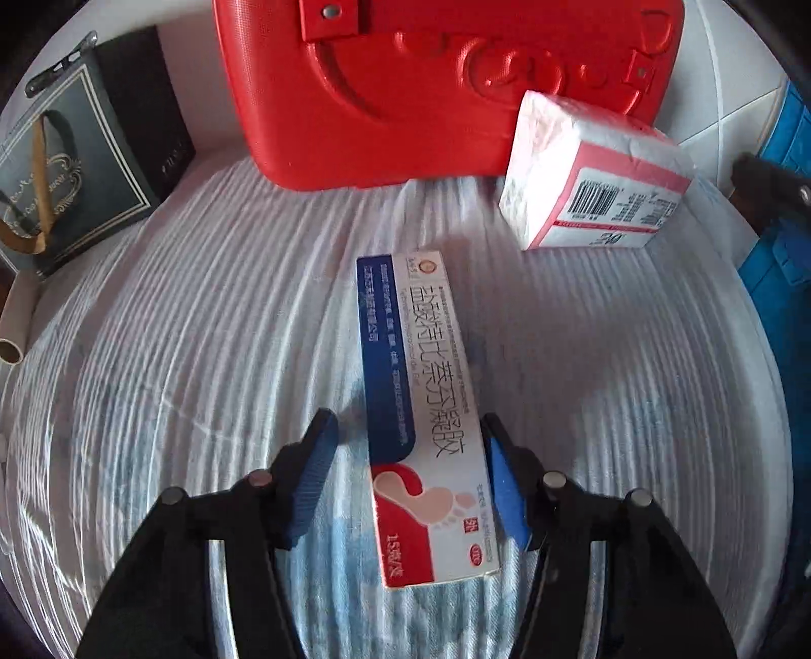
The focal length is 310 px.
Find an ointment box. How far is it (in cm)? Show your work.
Pixel: (422, 406)
Endpoints: (366, 424), (476, 411)
Span in the image = √((476 − 366)² + (424 − 411)²) = 111 px
Physical span ≈ 4.1 cm
Distance = focal length × physical span / span in the image = 310 × 4.1 / 111 = 11.5 cm
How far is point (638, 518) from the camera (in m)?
0.05
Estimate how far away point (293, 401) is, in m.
0.13
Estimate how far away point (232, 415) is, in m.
0.13
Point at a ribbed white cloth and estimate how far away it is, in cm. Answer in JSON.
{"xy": [203, 355], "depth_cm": 13.9}
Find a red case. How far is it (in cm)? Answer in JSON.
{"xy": [405, 91], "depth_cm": 11.1}
